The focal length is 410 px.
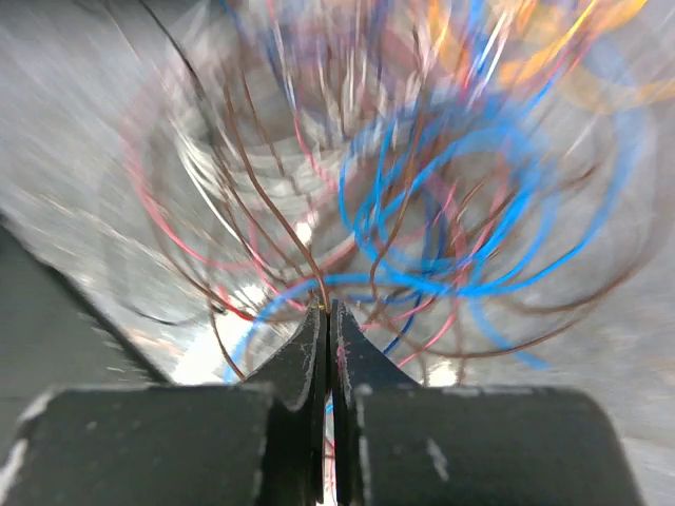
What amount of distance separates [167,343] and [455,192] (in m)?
0.169

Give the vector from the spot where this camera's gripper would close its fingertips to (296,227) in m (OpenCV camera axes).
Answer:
(-0.018, -0.035, 0.066)

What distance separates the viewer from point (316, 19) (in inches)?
8.88

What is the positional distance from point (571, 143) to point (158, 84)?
227 mm

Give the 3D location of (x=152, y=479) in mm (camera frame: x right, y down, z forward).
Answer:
(-13, 16, 30)

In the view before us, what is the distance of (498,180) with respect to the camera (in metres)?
0.204

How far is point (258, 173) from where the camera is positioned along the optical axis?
219 millimetres

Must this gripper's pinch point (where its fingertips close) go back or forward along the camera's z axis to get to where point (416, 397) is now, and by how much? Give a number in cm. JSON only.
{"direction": "back", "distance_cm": 11.5}

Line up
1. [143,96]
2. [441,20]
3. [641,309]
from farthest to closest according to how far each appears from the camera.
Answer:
1. [143,96]
2. [441,20]
3. [641,309]

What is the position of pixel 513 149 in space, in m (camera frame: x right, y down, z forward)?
(0.089, -0.053, 0.206)

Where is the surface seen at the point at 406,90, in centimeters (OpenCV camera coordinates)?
(3.7, -8.5, 21.2)

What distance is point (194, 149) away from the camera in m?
0.227

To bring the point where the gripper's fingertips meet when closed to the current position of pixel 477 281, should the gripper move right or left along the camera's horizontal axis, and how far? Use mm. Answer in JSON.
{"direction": "right", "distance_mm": 71}

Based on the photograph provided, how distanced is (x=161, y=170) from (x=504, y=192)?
0.602 ft

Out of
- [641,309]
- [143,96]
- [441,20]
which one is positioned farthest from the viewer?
[143,96]

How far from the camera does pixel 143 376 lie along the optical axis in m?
0.218

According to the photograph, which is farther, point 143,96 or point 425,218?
point 143,96

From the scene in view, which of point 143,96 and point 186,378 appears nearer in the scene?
point 186,378

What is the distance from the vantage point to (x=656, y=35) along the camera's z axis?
0.206 meters

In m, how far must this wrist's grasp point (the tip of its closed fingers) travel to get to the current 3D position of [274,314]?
0.070

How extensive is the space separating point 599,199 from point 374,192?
110mm

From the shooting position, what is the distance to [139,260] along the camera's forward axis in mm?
225

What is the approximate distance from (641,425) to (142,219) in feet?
0.881

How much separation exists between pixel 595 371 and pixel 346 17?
0.720ft

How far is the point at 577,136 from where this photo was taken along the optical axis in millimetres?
204

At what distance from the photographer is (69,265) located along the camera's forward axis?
231 millimetres

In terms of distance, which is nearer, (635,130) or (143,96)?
(635,130)
